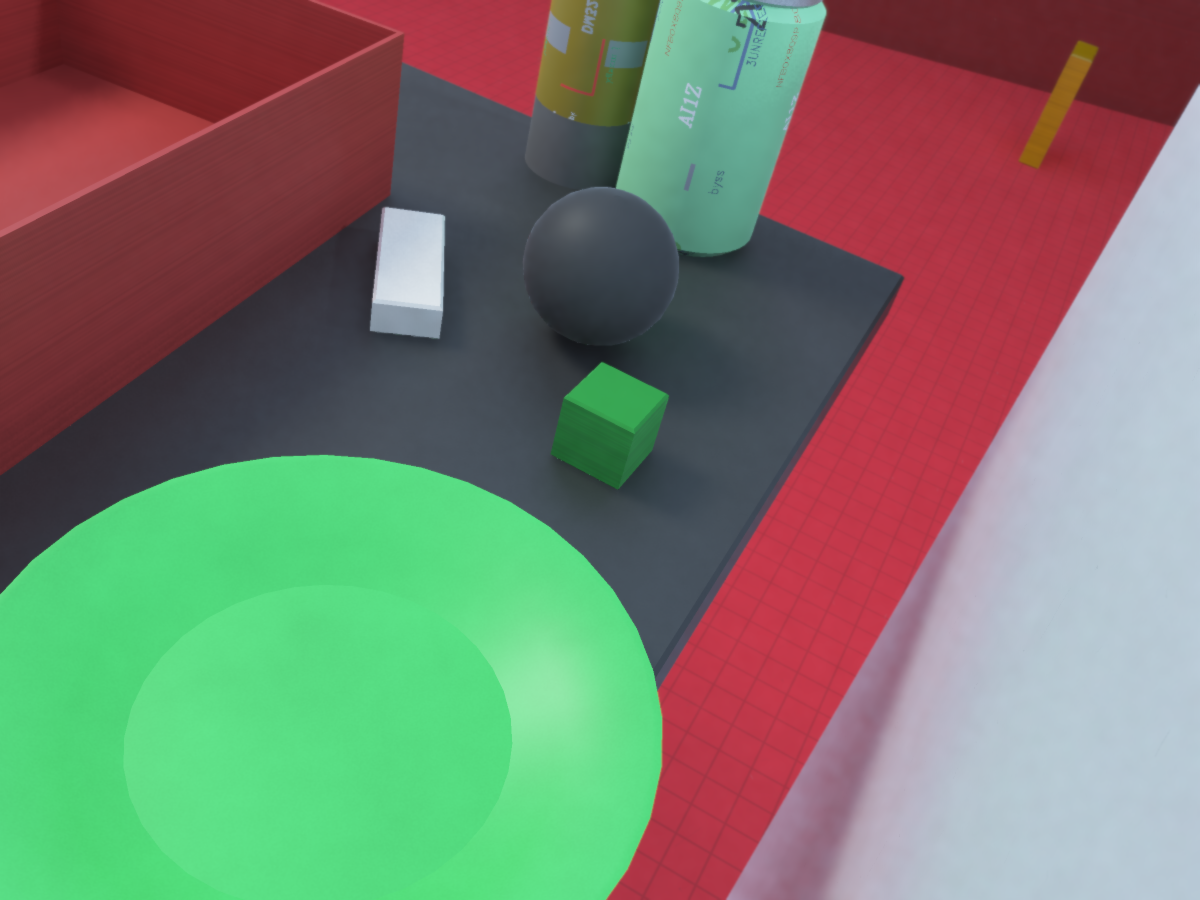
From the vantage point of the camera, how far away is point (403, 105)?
658 millimetres

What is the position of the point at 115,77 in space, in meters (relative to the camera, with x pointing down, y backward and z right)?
(-0.206, -0.593, -0.267)

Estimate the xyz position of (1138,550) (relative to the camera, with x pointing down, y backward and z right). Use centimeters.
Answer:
(2.1, -22.3, 11.2)

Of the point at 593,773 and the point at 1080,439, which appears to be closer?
the point at 593,773

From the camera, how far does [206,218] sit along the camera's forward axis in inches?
16.76

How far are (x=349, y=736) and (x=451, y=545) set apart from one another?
0.078 meters

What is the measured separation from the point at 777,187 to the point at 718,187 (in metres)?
2.073

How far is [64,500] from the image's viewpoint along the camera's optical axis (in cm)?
37.0

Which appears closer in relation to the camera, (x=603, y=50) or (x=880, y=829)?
(x=880, y=829)

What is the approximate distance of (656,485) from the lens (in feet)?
1.442

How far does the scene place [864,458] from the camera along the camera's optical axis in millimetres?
1804

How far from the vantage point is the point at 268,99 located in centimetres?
43.5

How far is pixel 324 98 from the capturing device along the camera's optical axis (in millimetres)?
473

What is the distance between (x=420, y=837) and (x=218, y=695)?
0.075m

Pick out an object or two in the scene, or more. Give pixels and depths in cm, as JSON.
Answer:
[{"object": "ball", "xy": [601, 266], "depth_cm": 45.6}]

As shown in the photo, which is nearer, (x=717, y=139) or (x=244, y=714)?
(x=244, y=714)

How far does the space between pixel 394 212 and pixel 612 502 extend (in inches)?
7.84

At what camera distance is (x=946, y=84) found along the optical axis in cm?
337.0
